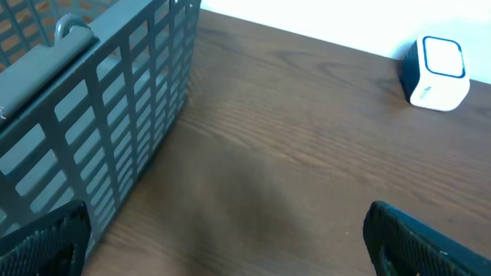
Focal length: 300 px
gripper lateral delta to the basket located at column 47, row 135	left by 0.090 m
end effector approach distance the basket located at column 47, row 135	0.059 m
